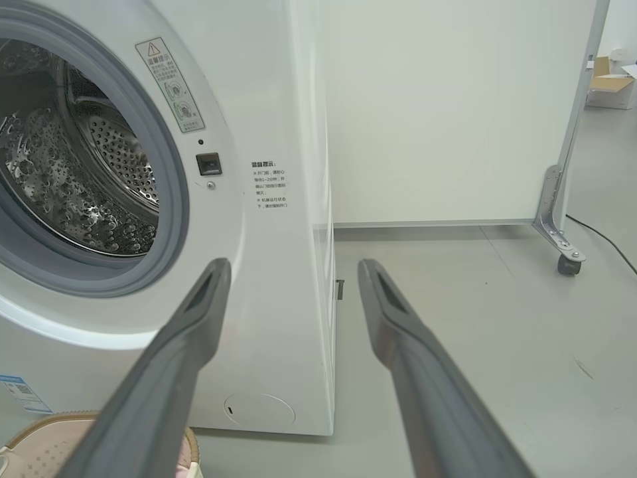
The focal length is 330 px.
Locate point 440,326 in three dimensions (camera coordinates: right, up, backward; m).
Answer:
(0.243, -0.175, -0.683)

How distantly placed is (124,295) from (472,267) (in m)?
0.778

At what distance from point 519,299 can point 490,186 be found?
0.283m

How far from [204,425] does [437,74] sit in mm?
792

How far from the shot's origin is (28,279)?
1.174 ft

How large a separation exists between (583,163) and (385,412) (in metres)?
1.386

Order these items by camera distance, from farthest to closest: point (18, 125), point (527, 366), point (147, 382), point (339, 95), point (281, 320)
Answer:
point (339, 95) → point (527, 366) → point (18, 125) → point (281, 320) → point (147, 382)

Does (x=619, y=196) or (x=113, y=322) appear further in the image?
(x=619, y=196)

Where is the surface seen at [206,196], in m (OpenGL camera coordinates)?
(-0.105, 0.039, -0.294)

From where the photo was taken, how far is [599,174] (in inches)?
50.09

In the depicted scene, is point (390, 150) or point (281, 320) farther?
point (390, 150)

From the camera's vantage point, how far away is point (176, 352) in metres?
0.066

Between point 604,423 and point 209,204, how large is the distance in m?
0.635

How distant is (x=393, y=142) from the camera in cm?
80.0

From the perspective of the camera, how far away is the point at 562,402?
53.5 centimetres

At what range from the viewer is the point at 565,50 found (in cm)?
67.8

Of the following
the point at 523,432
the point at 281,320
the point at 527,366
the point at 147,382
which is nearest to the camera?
the point at 147,382

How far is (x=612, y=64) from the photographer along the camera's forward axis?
7.141 feet

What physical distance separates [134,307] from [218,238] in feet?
0.523

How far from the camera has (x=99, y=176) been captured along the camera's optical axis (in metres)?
0.605

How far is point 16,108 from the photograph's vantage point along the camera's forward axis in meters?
0.412

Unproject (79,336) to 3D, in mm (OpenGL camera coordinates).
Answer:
(-312, -129, -391)

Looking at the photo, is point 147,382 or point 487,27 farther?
point 487,27
